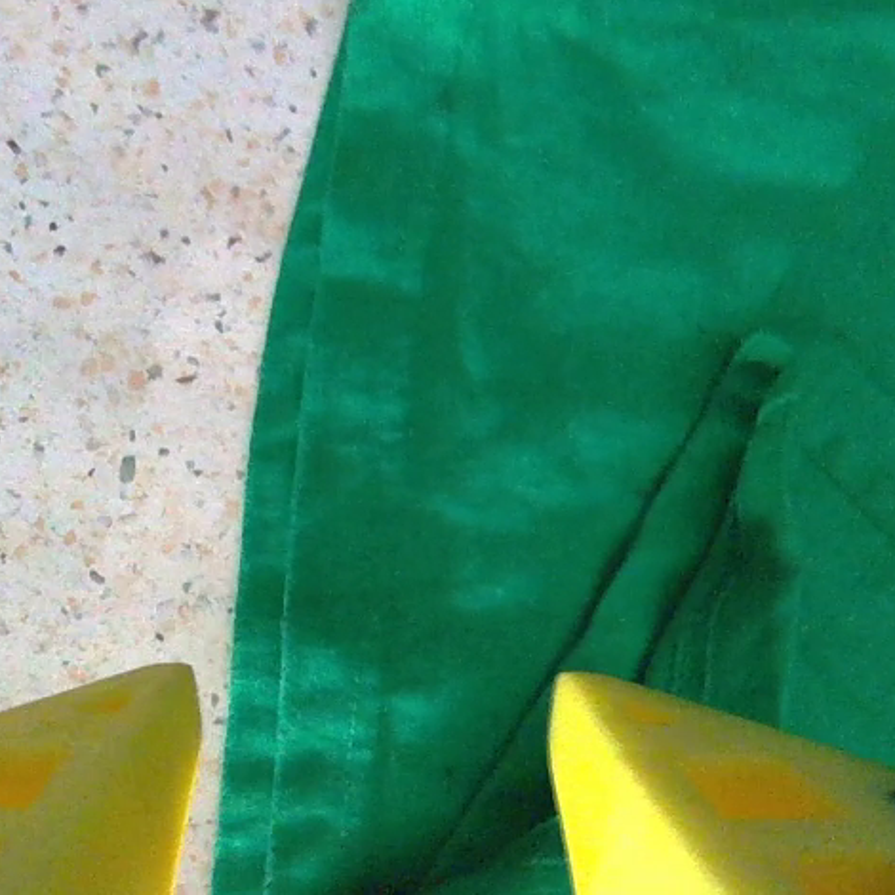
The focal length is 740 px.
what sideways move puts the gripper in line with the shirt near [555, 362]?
right: 3.4 cm
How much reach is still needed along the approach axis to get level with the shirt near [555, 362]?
~6.5 cm
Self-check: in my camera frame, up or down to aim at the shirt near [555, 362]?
up
